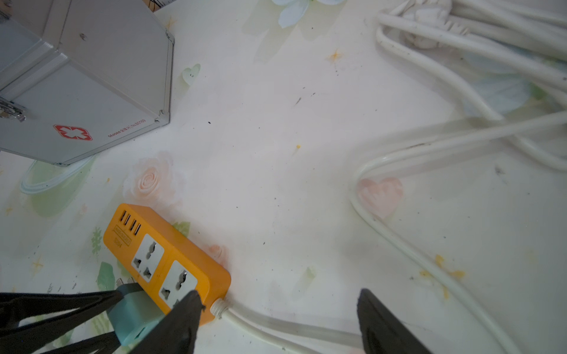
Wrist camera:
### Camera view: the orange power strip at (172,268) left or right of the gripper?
Left.

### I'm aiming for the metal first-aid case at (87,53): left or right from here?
Left.

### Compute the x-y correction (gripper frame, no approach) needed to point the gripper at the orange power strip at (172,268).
0.102 m left / 0.063 m down.

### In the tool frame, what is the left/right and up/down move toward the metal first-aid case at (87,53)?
0.198 m left / 0.110 m up.

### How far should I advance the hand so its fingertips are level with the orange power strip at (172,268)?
0.072 m.

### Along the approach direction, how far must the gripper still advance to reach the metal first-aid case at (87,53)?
0.175 m.

